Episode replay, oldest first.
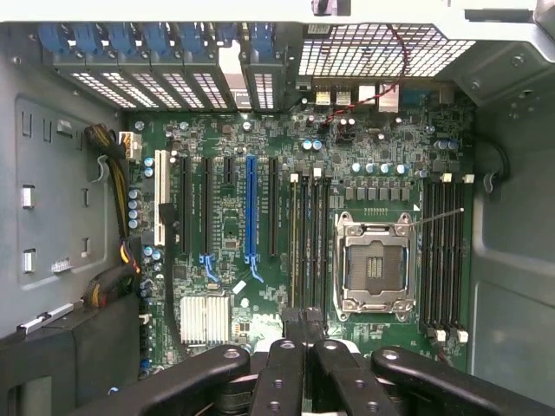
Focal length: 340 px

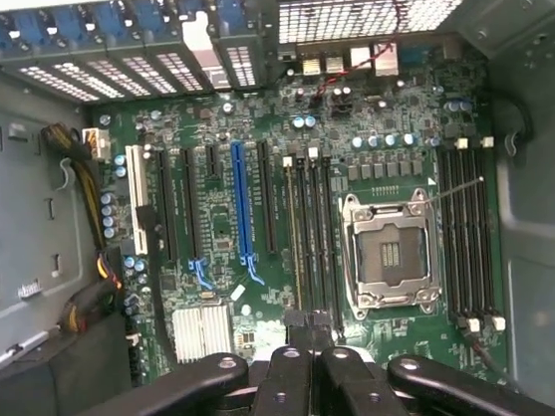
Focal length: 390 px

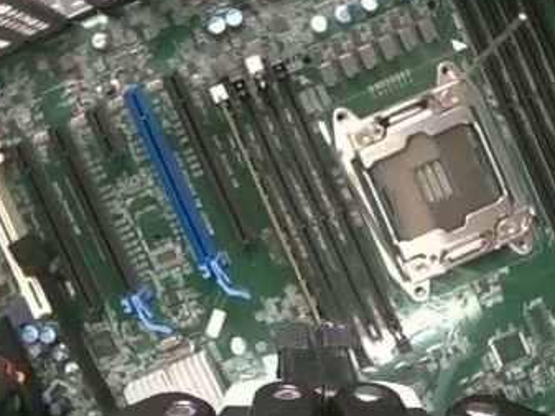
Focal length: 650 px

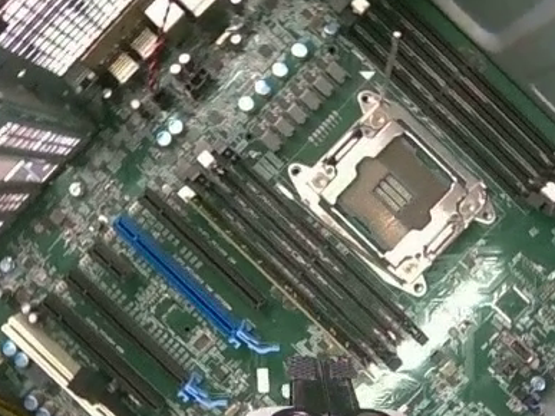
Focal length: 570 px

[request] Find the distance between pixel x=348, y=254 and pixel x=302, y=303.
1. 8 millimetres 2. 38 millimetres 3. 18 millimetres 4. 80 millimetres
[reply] 2.
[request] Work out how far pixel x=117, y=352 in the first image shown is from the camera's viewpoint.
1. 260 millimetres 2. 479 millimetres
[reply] 1.
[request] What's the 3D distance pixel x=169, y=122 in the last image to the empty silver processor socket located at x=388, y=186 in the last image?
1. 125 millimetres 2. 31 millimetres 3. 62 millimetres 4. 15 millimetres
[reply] 1.
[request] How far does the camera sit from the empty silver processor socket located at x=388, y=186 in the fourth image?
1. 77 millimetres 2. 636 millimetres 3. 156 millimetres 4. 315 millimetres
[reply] 4.
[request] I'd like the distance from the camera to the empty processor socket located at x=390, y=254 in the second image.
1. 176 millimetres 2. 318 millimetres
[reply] 2.
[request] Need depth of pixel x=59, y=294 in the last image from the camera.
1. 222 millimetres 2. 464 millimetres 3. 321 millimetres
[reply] 3.
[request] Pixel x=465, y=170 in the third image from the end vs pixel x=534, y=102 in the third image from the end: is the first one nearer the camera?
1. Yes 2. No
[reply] 2.
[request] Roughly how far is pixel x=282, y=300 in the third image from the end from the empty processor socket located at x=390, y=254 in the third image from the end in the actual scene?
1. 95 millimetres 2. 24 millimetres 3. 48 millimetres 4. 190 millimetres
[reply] 1.
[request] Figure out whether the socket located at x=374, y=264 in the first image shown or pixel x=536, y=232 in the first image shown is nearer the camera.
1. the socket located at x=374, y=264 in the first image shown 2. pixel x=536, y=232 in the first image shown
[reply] 2.
